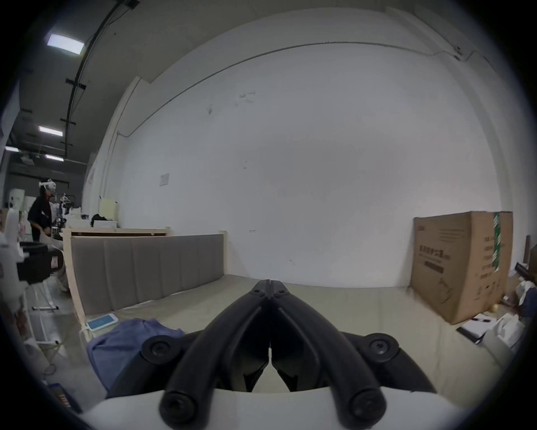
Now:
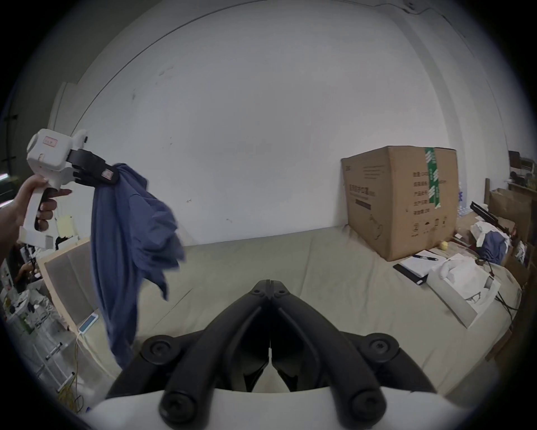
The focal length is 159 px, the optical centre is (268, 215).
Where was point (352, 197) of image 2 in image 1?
[422, 258]
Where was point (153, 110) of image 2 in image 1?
[230, 130]
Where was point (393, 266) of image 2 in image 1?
[456, 329]
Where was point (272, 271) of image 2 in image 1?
[344, 328]
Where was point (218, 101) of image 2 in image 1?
[302, 136]
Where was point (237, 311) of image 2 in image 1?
on the gripper
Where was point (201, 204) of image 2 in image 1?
[265, 238]
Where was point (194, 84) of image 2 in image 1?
[277, 114]
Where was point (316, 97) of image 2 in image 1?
[396, 151]
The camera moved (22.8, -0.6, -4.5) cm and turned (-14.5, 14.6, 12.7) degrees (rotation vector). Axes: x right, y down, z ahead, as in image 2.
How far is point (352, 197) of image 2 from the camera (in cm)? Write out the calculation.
Match in image 1: (422, 258)
Lens distortion: too large to triangulate
Depth by eye ≈ 97.3 cm
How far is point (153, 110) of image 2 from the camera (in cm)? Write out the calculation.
Match in image 1: (230, 130)
Lens distortion: too large to triangulate
Depth by eye ≈ 108.6 cm
